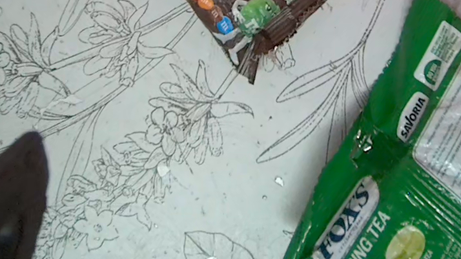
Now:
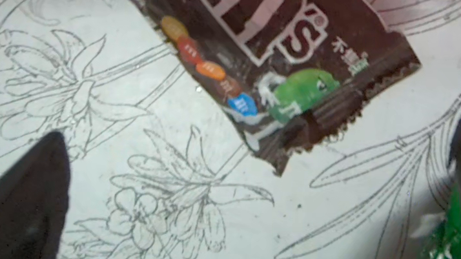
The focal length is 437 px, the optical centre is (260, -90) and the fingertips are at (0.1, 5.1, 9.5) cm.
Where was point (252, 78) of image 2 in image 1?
[228, 4]
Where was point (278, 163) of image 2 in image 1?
[249, 70]
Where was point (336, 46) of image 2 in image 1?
out of view
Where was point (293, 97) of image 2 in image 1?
[252, 15]
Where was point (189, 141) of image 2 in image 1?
[197, 70]
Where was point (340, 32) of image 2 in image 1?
out of view
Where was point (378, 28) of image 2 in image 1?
out of view
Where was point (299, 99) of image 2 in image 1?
[255, 16]
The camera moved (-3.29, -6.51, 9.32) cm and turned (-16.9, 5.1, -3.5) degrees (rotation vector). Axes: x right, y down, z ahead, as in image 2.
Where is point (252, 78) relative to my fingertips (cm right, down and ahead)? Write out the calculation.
Same point in image 1: (228, 4)
Lens distortion: small
With the camera's turn undone = (228, 4) rotated by (16.9, -5.1, 3.5) degrees = (188, -129)
Disparity in y = -129 − 78 = -207 px
Pixels from centre = -129 − (-90) = -39 px
Depth = (focal length × move down − pixels from centre × move ahead) ÷ disparity = (437 × (-6.51) − (-39) × 9.32) ÷ (-207) = (-2844.87 − (-363.48)) ÷ (-207) = -2481.39 ÷ (-207) = 12.0 cm
Right of the camera ≈ -0.2 cm
Down from the camera ≈ 4.3 cm
From the fingertips = (right, down, depth) − fingertips = (-0.2, 4.3, 12.0) − (0.1, 5.1, 9.5) = (-0.3, -0.8, 2.5) cm
If I closed now, would that point be between the fingertips? no
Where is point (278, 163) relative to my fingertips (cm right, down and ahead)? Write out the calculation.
Same point in image 1: (249, 70)
Lens distortion: small
With the camera's turn undone = (249, 70) rotated by (16.9, -5.1, 3.5) degrees = (206, -67)
Disparity in y = -67 − 163 = -230 px
Pixels from centre = -67 − (-90) = 23 px
Depth = (focal length × move down − pixels from centre × move ahead) ÷ disparity = (437 × (-6.51) − 23 × 9.32) ÷ (-230) = (-2844.87 − 214.36) ÷ (-230) = -3059.23 ÷ (-230) = 13.3 cm
Right of the camera ≈ 0.5 cm
Down from the camera ≈ 7.2 cm
From the fingertips = (right, down, depth) − fingertips = (0.5, 7.2, 13.3) − (0.1, 5.1, 9.5) = (0.4, 2.1, 3.8) cm
If I closed now, would that point be between the fingertips? no
